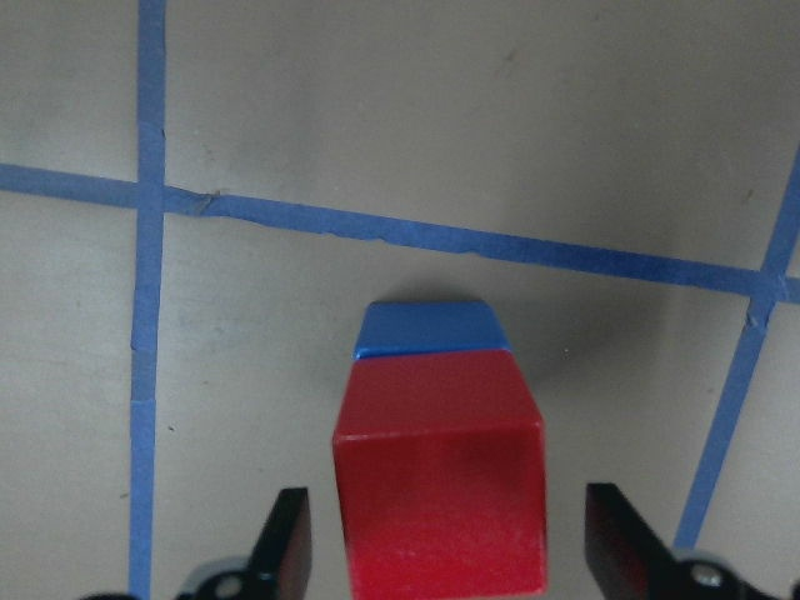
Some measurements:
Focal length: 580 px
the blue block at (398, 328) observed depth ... 0.199 m
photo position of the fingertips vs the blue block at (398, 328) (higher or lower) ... Lower
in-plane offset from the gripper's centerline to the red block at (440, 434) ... Left: 0.003 m, up: 0.029 m
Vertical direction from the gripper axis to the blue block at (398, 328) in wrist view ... Up
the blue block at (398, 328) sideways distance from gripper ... Left: 0.014 m
